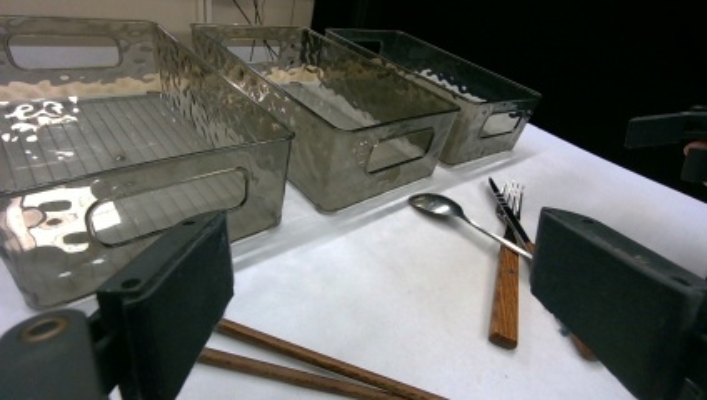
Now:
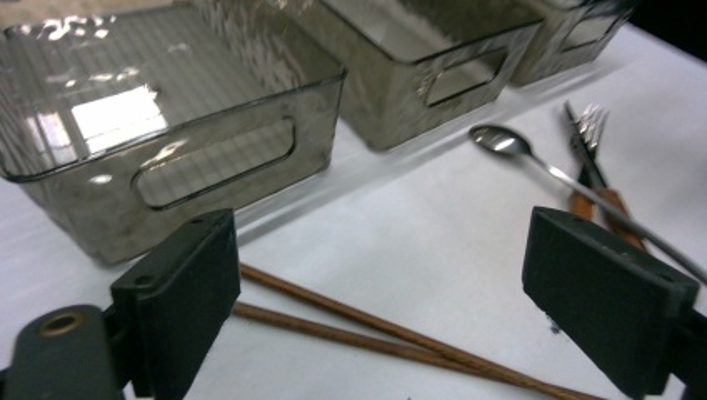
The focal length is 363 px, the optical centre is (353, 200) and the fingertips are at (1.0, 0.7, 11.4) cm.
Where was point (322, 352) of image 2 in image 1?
[263, 392]
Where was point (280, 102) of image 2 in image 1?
[235, 153]
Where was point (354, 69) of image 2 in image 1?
[303, 140]
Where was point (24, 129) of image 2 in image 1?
out of view
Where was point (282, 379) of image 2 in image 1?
out of view
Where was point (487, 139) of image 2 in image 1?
[425, 204]
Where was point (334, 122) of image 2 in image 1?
[283, 182]
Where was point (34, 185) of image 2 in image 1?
out of view
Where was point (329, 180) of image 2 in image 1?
[279, 236]
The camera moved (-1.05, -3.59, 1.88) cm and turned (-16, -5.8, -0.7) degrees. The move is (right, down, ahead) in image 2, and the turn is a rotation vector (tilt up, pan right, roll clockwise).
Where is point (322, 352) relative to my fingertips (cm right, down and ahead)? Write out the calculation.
Same point in image 1: (263, 392)
Lens distortion: small
With the camera's turn undone = (263, 392) rotated by (16, 5.8, 0.7) degrees = (307, 273)
Parallax in y = 273 - 352 = -79 px
Pixels from centre = 273 - 200 = 73 px
Depth = (focal length * move down - pixels from centre * move ahead) / parallax = (363 * (-3.59) - 73 * 1.88) / (-79) = (-1303.17 - 137.24) / (-79) = -1440.41 / (-79) = 18.2 cm
Right of the camera = (x - centre x) * depth / focal length = (322 - 353) * 18.2 / 363 = -1.6 cm
Down from the camera = (y - centre y) * depth / focal length = (352 - 200) * 18.2 / 363 = 7.6 cm
From the fingertips = (right, down, depth) - fingertips = (-1.6, 7.6, 18.2) - (1.0, 0.7, 11.4) = (-2.6, 6.9, 6.8) cm
Between the fingers? no
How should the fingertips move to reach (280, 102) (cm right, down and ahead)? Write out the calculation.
Same point in image 1: (235, 153)
Lens distortion: small
With the camera's turn undone = (235, 153) rotated by (16, 5.8, 0.7) degrees = (268, 45)
Parallax in y = 45 - 102 = -57 px
Pixels from centre = 45 - 200 = -155 px
Depth = (focal length * move down - pixels from centre * move ahead) / parallax = (363 * (-3.59) - (-155) * 1.88) / (-57) = (-1303.17 - (-291.4)) / (-57) = -1011.77 / (-57) = 17.8 cm
Right of the camera = (x - centre x) * depth / focal length = (280 - 353) * 17.8 / 363 = -3.6 cm
Down from the camera = (y - centre y) * depth / focal length = (102 - 200) * 17.8 / 363 = -4.8 cm
From the fingertips = (right, down, depth) - fingertips = (-3.6, -4.8, 17.8) - (1.0, 0.7, 11.4) = (-4.6, -5.5, 6.4) cm
Between the fingers? no
